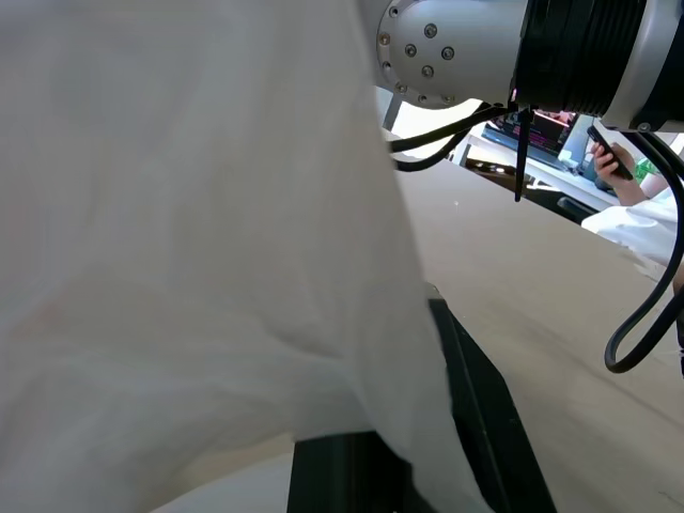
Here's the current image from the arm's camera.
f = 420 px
Seen from the camera, point (618, 400) lies at a depth of 24 cm.
Seen from the camera, point (665, 126) lies at a depth of 16 cm.
Seen from the camera, point (574, 37) lies at a depth of 16 cm.
Seen from the camera, point (523, 37) lies at a depth of 16 cm.
Seen from the camera, point (513, 434) lies at a depth of 6 cm.
